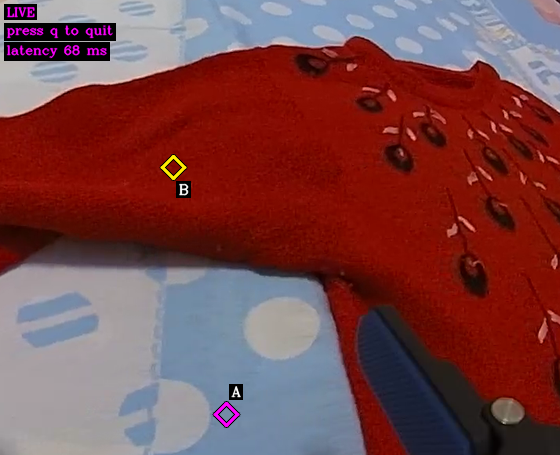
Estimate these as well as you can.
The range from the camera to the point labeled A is 164mm.
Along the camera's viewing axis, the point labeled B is 229mm out.
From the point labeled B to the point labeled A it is 123mm.
